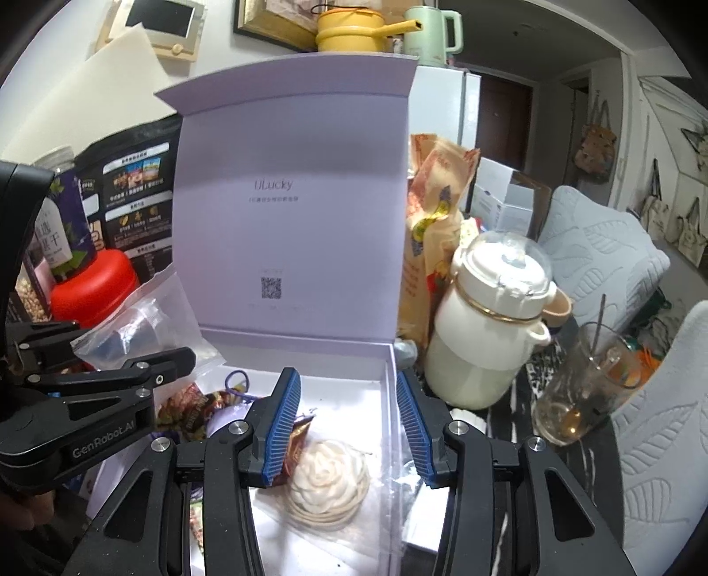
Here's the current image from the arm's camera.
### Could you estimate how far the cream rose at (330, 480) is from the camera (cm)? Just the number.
15.7

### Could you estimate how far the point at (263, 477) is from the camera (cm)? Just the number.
6.5

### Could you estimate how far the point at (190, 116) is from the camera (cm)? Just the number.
19.3

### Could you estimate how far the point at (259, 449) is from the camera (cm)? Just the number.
7.2

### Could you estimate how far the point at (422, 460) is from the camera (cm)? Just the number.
7.6

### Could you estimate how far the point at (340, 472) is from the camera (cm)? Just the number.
15.9

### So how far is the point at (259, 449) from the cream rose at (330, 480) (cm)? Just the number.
11.4

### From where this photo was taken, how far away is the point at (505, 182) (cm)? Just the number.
50.2

